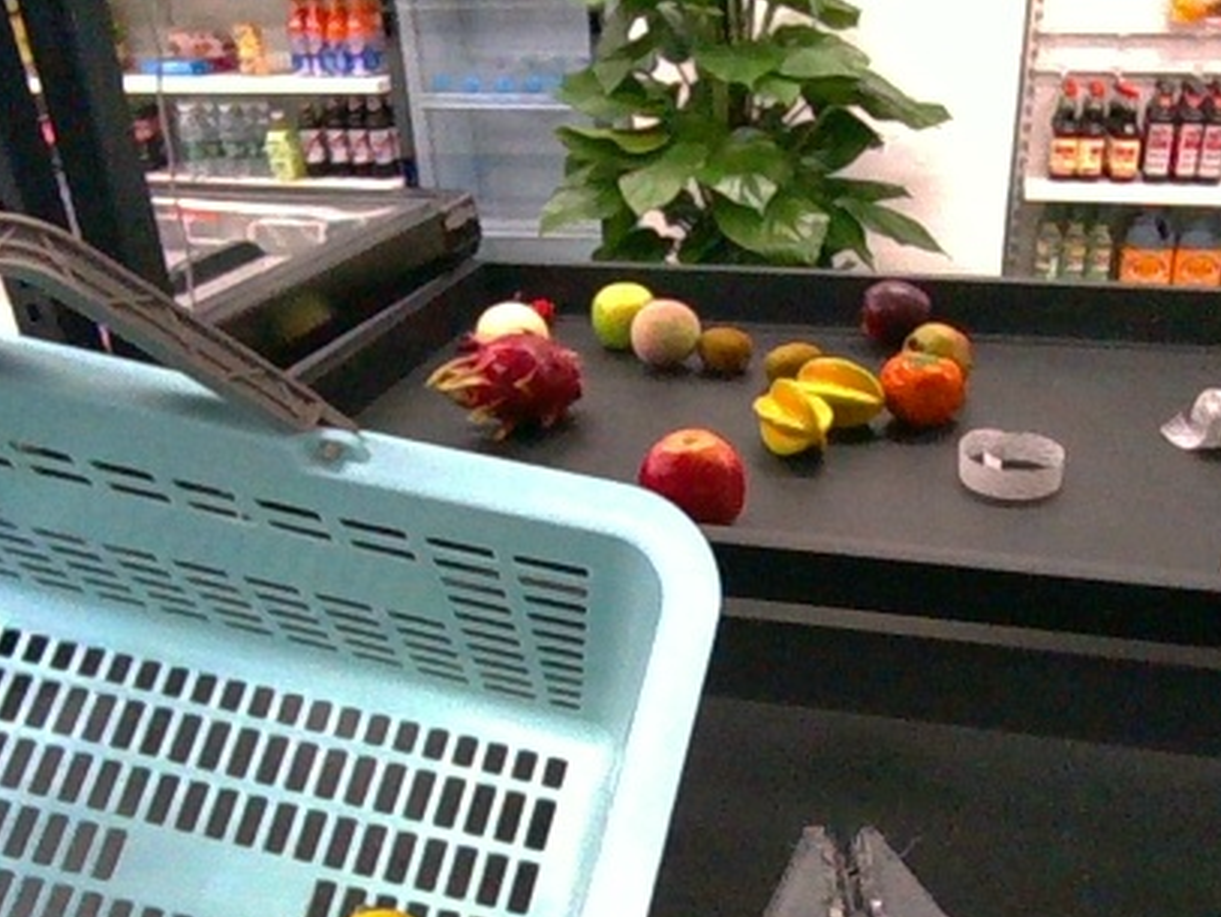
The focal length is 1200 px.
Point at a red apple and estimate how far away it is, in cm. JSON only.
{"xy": [690, 467], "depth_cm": 105.6}
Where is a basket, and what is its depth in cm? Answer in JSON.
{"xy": [263, 686], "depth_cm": 55.4}
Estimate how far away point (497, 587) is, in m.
0.43
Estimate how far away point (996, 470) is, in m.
1.13
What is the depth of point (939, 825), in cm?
72.5
